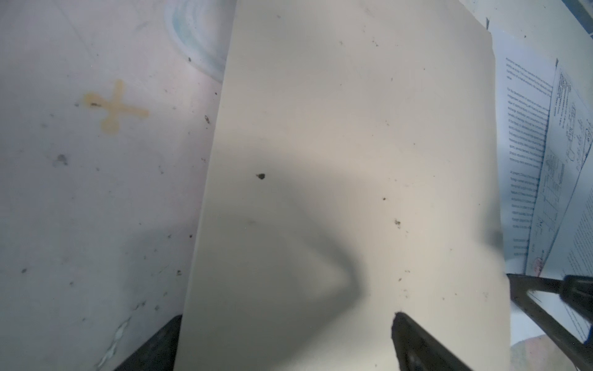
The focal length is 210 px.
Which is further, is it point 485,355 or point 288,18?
point 485,355

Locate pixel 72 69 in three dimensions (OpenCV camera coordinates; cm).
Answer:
(-9.1, -5.2, 8.8)

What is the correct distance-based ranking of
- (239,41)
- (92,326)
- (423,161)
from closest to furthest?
(92,326)
(239,41)
(423,161)

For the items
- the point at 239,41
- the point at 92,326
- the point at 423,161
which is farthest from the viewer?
the point at 423,161

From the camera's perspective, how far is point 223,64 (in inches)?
4.29

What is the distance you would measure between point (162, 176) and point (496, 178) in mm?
269

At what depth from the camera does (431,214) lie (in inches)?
5.54

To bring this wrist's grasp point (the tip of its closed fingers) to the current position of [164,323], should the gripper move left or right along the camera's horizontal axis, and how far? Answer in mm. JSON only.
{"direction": "left", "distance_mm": 55}

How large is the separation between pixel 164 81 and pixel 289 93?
0.200ft

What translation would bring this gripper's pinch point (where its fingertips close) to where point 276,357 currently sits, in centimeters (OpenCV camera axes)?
(-0.5, 1.9, 0.5)

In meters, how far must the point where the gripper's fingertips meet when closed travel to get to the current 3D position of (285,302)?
0.009

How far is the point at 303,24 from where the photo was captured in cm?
11.7

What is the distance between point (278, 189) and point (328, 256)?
0.04m

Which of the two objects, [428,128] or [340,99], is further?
[428,128]

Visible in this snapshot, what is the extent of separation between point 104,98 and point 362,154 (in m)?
0.13

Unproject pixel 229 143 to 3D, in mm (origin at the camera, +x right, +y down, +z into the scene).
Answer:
(-30, -26, 103)

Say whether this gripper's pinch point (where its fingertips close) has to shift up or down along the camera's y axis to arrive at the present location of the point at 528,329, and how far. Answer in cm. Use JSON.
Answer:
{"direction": "down", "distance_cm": 6.1}

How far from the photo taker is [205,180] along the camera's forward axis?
0.10 m

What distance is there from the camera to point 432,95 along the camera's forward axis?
0.15 metres

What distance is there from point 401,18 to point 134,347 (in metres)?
0.24

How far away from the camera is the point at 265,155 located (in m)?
0.11

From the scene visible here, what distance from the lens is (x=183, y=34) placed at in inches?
4.09

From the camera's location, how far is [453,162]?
158 millimetres

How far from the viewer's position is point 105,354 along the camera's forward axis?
8.5 centimetres

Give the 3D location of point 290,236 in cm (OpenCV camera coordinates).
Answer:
(0.1, 1.7, 10.6)

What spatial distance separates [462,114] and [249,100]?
17.7 cm

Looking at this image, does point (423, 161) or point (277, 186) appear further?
point (423, 161)
